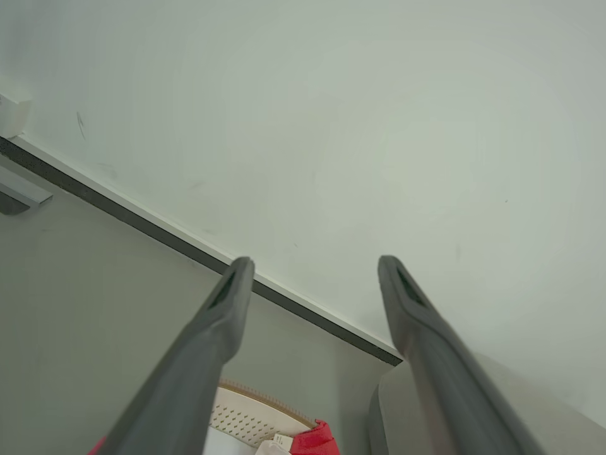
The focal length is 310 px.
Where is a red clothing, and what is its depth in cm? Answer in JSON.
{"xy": [314, 438], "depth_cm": 48.8}
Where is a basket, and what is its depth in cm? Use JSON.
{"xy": [245, 414], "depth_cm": 48.7}
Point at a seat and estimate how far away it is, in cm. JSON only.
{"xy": [391, 404], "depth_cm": 66.6}
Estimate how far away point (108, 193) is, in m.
0.697
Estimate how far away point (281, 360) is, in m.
0.751
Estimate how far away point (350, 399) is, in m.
0.800
